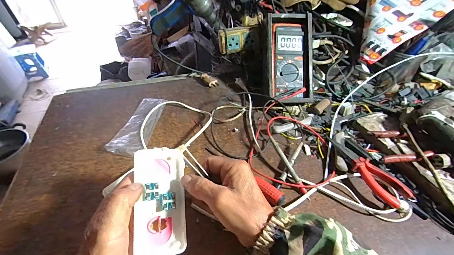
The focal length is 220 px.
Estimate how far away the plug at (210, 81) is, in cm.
62.1
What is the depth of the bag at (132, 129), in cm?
47.5
